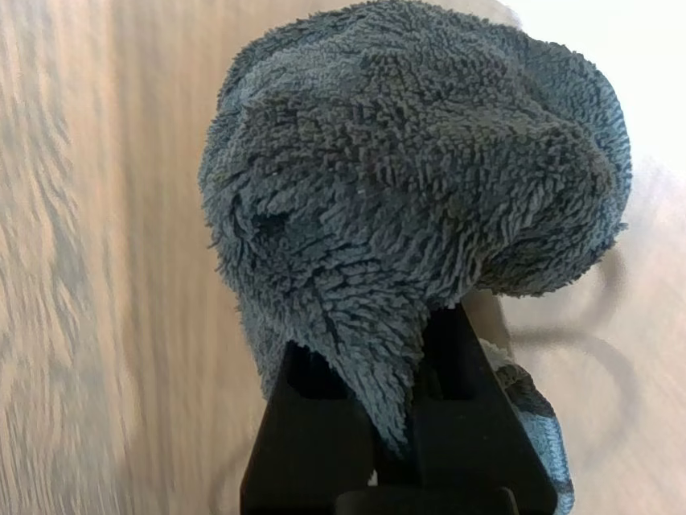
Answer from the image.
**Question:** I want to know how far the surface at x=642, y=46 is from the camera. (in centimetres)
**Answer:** about 18.4 cm

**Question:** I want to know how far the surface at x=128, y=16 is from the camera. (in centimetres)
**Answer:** about 19.9 cm

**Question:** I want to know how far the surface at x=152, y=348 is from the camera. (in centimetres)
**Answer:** about 26.2 cm

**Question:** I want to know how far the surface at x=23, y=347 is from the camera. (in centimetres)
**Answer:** about 27.4 cm

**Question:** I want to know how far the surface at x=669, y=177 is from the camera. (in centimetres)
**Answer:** about 20.0 cm

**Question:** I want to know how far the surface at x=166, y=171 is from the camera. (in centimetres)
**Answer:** about 22.3 cm

